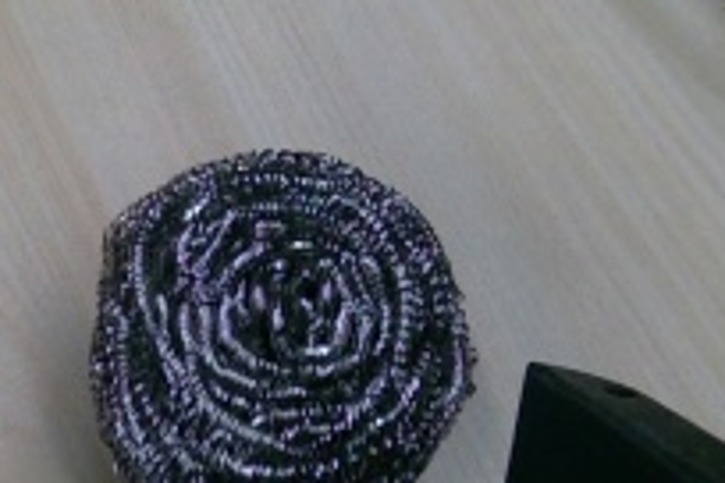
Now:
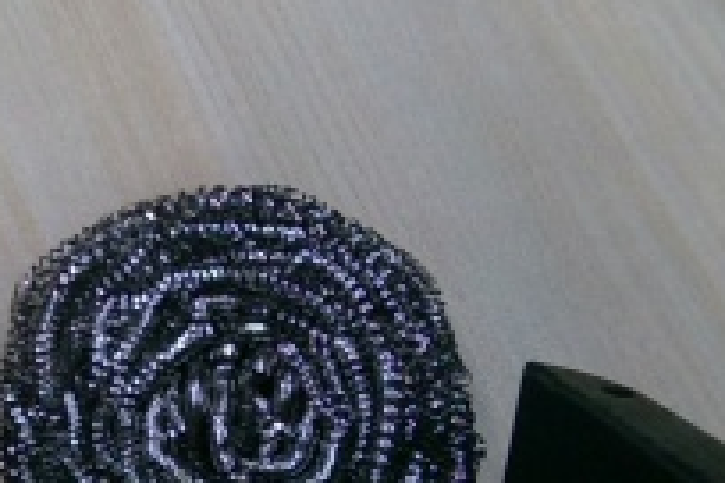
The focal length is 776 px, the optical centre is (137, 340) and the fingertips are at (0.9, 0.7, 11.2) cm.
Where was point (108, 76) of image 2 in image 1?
[162, 87]
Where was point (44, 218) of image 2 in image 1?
[110, 198]
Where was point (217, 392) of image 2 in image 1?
[273, 294]
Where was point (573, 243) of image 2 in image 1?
[540, 220]
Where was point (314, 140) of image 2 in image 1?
[328, 137]
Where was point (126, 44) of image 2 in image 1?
[176, 62]
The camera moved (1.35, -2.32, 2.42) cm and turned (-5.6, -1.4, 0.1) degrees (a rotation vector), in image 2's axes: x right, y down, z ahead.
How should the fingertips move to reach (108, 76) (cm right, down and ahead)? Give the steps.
Match in image 1: (162, 87)
Lens distortion: small
Corrected for the turn = (162, 87) rotated by (5.6, 1.4, -0.1) degrees = (182, 0)
Disparity in y = 0 − 76 = -76 px
Pixels from centre = 0 − 340 = -340 px
Depth = (focal length × move down − pixels from centre × move ahead) / disparity = (776 × (-2.32) − (-340) × 2.42) / (-76) = (-1800.32 − (-822.8)) / (-76) = -977.52 / (-76) = 12.9 cm
Right of the camera = (x − centre x) × depth / focal length = (108 − 137) × 12.9 / 776 = -0.5 cm
Down from the camera = (y − centre y) × depth / focal length = (76 − 340) × 12.9 / 776 = -4.4 cm
Offset = (right, down, depth) − fingertips = (-0.5, -4.4, 12.9) − (0.9, 0.7, 11.2) = (-1.4, -5.1, 1.7) cm
Is that point where the fingertips would close? no
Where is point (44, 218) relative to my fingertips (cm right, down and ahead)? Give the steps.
Match in image 1: (110, 198)
Lens distortion: small
Corrected for the turn = (110, 198) rotated by (5.6, 1.4, -0.1) degrees = (128, 118)
Disparity in y = 118 − 218 = -100 px
Pixels from centre = 118 − 340 = -222 px
Depth = (focal length × move down − pixels from centre × move ahead) / disparity = (776 × (-2.32) − (-222) × 2.42) / (-100) = (-1800.32 − (-537.24)) / (-100) = -1263.08 / (-100) = 12.6 cm
Right of the camera = (x − centre x) × depth / focal length = (44 − 137) × 12.6 / 776 = -1.5 cm
Down from the camera = (y − centre y) × depth / focal length = (218 − 340) × 12.6 / 776 = -2.0 cm
Offset = (right, down, depth) − fingertips = (-1.5, -2.0, 12.6) − (0.9, 0.7, 11.2) = (-2.4, -2.7, 1.4) cm
Is that point where the fingertips would close? no
